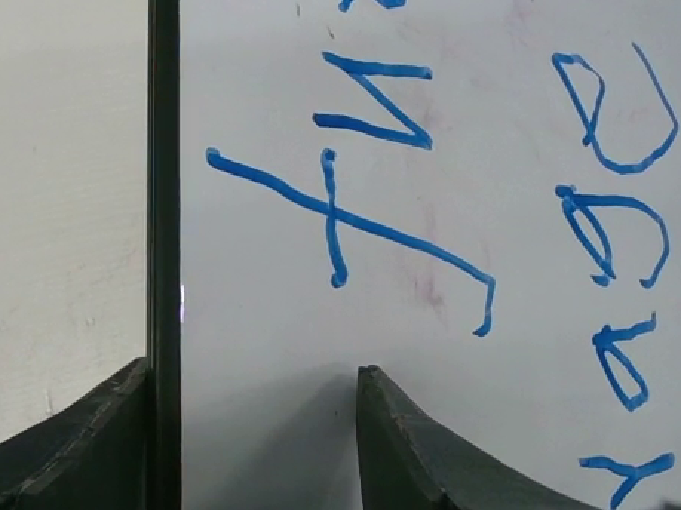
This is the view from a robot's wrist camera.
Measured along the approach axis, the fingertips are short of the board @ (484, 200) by 65mm.
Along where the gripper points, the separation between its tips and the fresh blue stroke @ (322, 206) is 44mm.
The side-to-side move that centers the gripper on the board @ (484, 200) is 66mm right.
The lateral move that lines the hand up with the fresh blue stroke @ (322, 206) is 16mm right.
